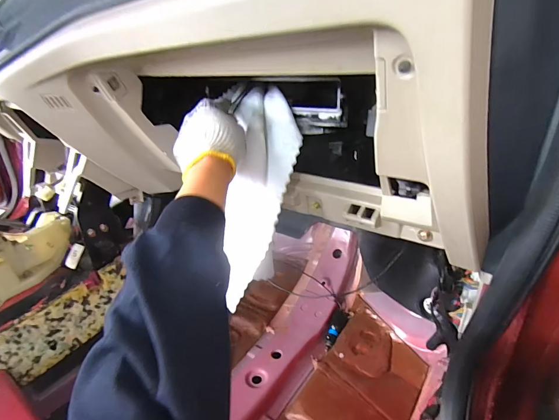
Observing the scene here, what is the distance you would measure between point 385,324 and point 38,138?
83.3cm

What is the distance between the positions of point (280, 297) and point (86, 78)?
621 mm

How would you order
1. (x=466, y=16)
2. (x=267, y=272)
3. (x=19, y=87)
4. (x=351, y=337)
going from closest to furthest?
1. (x=466, y=16)
2. (x=19, y=87)
3. (x=267, y=272)
4. (x=351, y=337)

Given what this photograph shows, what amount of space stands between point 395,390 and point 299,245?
0.430 metres

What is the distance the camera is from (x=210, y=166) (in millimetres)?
382

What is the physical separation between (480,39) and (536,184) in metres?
0.170

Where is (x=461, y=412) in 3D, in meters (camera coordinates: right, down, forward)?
(0.232, 0.258, 0.429)

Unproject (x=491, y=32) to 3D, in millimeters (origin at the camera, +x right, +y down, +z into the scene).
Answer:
(130, -109, 214)

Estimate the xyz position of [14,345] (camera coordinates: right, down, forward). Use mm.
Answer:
(-453, 231, 545)

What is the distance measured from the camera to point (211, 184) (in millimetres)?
365

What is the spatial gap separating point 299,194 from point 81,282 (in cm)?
46.9

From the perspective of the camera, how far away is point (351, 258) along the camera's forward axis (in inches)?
33.14

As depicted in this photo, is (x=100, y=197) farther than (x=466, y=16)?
Yes

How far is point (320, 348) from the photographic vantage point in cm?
71.9

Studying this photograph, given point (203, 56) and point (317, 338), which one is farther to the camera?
point (317, 338)

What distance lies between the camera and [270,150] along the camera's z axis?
50.7cm

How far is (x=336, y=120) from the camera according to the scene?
1.573ft

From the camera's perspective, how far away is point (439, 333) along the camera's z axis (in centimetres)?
53.5

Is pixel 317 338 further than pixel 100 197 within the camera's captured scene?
Yes

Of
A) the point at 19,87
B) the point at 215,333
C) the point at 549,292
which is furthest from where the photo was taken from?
the point at 19,87

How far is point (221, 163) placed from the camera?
0.395m

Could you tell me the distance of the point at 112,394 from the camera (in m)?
0.200

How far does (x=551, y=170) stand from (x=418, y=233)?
163mm
